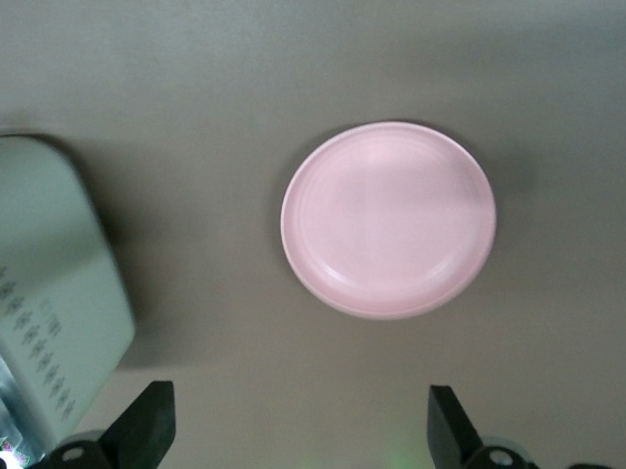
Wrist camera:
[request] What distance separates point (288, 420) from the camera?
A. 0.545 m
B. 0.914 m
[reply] A.
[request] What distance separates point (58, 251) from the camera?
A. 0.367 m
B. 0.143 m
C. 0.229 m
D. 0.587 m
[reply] A.
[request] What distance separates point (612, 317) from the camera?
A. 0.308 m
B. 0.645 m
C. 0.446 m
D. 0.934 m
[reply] C.
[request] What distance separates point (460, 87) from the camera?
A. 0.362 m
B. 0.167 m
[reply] A.
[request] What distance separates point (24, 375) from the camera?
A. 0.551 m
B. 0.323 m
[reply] B.
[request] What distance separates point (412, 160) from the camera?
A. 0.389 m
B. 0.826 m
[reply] A.
